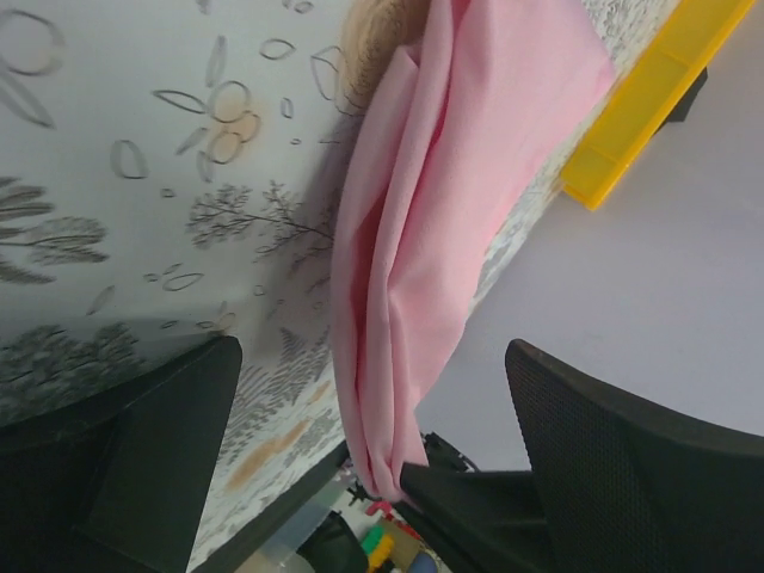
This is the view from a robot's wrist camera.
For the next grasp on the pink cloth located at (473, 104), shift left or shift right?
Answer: Right.
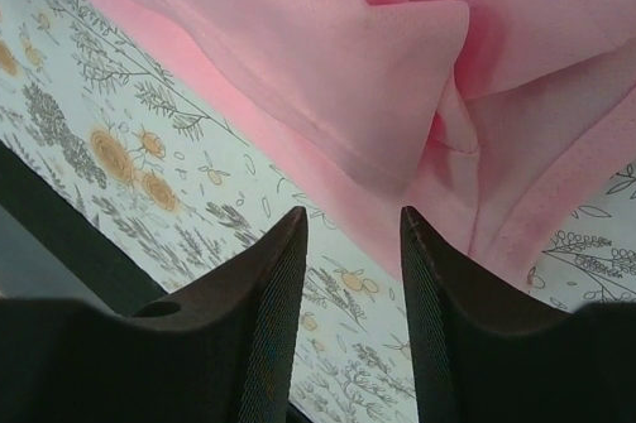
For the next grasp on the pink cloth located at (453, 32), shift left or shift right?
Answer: Right.
